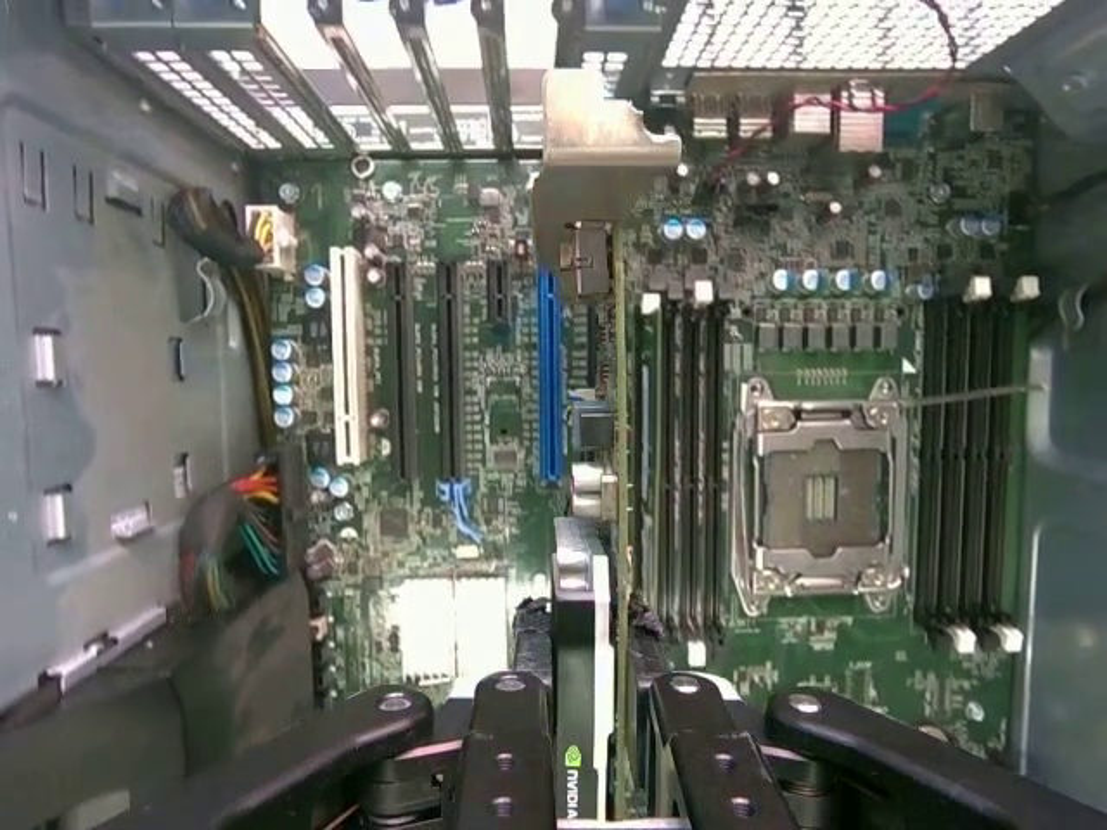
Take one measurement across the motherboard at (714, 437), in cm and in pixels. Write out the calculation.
Real size: about 30.7 cm
Edges: (304, 450), (1022, 428)
Apparent size = sqrt((1022 - 304)^2 + (450 - 428)^2) = 718 px
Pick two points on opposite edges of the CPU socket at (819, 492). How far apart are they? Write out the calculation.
Real size: about 8.3 cm
Edges: (819, 402), (819, 593)
Apparent size = 593 - 402 = 191 px
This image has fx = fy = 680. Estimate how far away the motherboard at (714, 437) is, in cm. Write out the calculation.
Distance = focal length * real size / apparent size = 680 * 30.7 / 718 = 29.1 cm
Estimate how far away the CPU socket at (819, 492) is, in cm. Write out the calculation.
Distance = focal length * real size / apparent size = 680 * 8.3 / 191 = 29.5 cm
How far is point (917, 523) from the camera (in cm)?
29.6
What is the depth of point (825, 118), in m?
0.253
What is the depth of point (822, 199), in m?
0.280
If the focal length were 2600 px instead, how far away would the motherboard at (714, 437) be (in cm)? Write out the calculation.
Distance = focal length * real size / apparent size = 2600 * 30.7 / 718 = 111.2 cm
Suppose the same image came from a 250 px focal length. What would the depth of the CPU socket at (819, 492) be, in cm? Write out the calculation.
Distance = focal length * real size / apparent size = 250 * 8.3 / 191 = 10.9 cm
